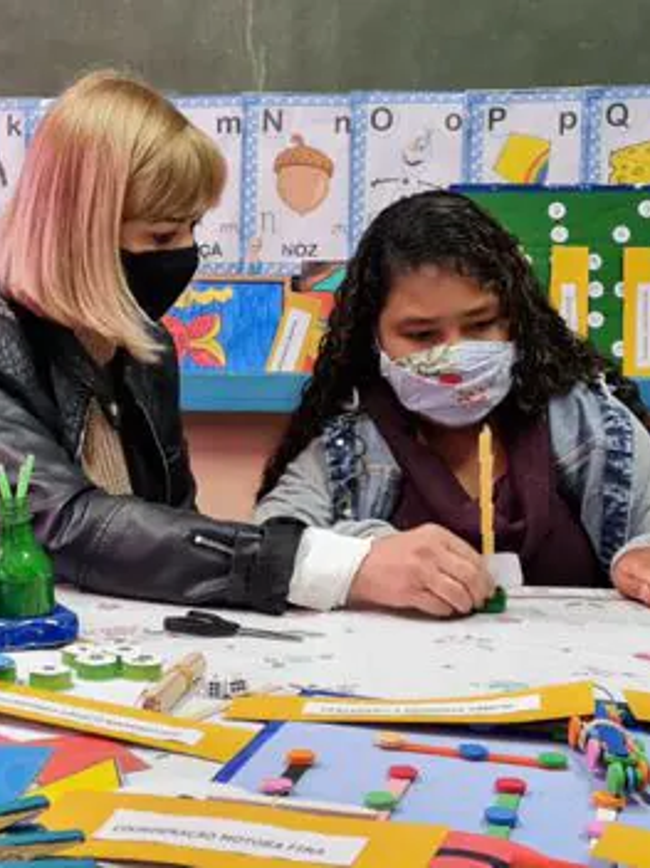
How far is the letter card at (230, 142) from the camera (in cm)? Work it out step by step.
Edge pixels: (209, 96), (209, 276)
Actual size across the line of sight ≈ 34.2 cm
Apparent size = 276 - 96 = 180 px
Focal length ≈ 1300 px
Depth = focal length × actual size / apparent size = 1300 × 34.2 / 180 = 247.0 cm
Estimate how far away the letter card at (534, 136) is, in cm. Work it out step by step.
Edge pixels: (468, 135), (585, 135)
Actual size across the line of sight ≈ 21.3 cm
Apparent size = 585 - 468 = 117 px
Depth = focal length × actual size / apparent size = 1300 × 21.3 / 117 = 236.7 cm
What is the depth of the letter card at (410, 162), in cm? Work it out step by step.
Edge pixels: (359, 95), (359, 231)
Actual size across the line of sight ≈ 25.2 cm
Apparent size = 231 - 95 = 136 px
Depth = focal length × actual size / apparent size = 1300 × 25.2 / 136 = 240.9 cm
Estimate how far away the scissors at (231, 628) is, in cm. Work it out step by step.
Edge pixels: (162, 624), (319, 635)
Actual size across the line of sight ≈ 13.7 cm
Apparent size = √((319 - 162)² + (635 - 624)²) = 157 px
Depth = focal length × actual size / apparent size = 1300 × 13.7 / 157 = 113.4 cm
